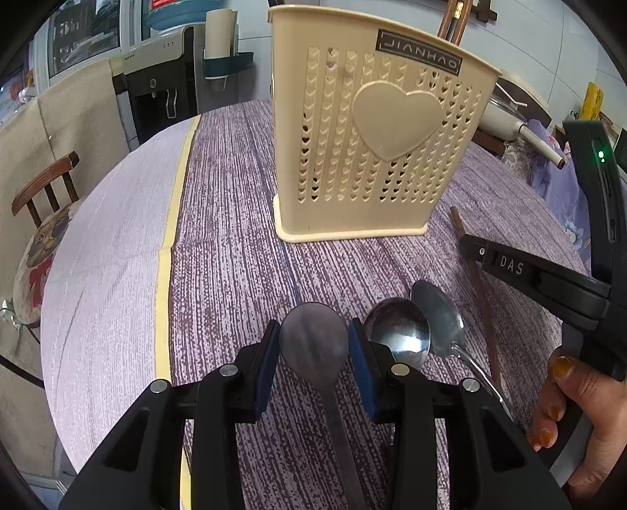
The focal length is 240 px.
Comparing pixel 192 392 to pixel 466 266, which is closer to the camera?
pixel 192 392

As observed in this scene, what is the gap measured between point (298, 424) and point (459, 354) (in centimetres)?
10.7

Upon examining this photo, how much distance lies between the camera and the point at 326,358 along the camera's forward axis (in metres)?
0.112

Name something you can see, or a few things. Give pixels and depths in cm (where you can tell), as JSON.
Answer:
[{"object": "wooden chair", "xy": [47, 180]}, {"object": "dull metal spoon", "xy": [313, 341], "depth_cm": 11.4}, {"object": "cream perforated utensil holder", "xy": [368, 141], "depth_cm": 12.0}, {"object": "water dispenser", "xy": [156, 86]}]

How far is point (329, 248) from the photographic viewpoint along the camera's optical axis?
0.176 m

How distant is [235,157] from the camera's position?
253 millimetres

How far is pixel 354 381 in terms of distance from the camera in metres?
0.119

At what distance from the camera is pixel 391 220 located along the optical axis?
0.589ft

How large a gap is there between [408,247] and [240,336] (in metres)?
0.142

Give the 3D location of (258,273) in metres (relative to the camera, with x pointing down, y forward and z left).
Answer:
(0.006, 0.159, 0.038)

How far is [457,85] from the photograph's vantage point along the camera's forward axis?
0.091m

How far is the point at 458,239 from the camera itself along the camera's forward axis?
19.9 centimetres

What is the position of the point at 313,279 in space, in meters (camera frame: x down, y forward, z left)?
(0.010, 0.159, 0.001)

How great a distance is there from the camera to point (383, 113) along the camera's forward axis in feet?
0.347

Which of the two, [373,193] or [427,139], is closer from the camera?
[427,139]

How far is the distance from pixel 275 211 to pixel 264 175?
63 millimetres

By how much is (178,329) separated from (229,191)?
13.8cm

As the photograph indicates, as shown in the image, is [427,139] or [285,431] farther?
[427,139]
